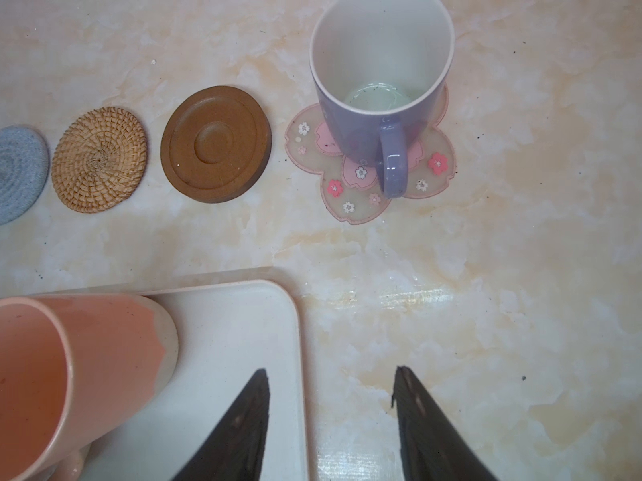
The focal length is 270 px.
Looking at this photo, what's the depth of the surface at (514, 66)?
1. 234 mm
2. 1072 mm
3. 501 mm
1
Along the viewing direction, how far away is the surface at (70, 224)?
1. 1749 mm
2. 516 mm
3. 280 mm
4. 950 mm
3
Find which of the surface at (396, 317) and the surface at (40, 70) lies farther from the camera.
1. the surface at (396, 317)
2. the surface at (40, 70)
2
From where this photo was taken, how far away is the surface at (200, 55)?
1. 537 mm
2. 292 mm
2
